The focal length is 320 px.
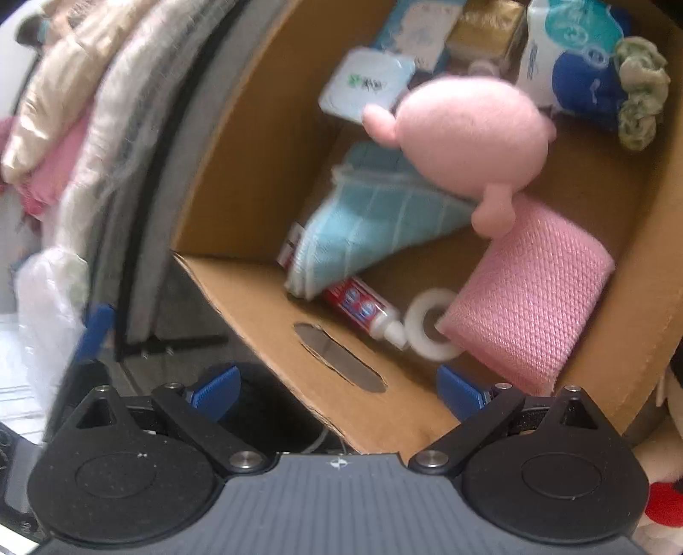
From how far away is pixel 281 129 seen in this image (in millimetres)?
230

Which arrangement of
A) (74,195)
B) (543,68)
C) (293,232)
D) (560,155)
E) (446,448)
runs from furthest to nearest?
(74,195) → (293,232) → (560,155) → (543,68) → (446,448)

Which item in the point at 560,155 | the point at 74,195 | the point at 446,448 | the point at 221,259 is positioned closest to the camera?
the point at 446,448

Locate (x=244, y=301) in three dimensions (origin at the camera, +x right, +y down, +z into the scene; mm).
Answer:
(-64, 6, 208)

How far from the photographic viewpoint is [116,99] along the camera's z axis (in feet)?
1.090

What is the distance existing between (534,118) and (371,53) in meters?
0.129

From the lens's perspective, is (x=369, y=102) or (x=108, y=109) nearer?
(x=369, y=102)

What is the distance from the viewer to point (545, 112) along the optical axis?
0.526ft

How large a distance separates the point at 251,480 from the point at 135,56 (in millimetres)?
560

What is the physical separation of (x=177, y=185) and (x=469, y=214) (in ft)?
1.995

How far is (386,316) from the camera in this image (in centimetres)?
22.1

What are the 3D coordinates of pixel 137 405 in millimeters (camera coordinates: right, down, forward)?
(-55, 31, 70)

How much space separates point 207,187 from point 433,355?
0.664 feet

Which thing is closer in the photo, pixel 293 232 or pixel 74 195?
pixel 293 232

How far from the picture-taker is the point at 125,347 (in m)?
0.625

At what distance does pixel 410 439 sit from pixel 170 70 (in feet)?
1.908

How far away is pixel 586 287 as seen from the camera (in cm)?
14.5

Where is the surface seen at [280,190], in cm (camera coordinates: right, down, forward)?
(-5.2, -8.9, 26.6)

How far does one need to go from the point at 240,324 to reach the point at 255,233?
118 millimetres

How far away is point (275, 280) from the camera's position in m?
0.268

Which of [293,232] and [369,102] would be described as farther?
[293,232]

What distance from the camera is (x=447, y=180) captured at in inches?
7.02

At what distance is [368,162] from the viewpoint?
22.9 centimetres
